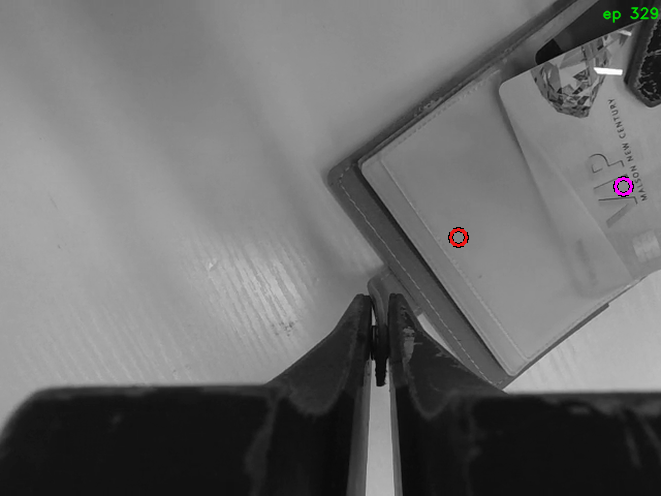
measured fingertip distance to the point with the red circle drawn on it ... 4 cm.
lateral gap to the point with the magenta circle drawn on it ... Right: 8 cm.
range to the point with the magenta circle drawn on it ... 15 cm.
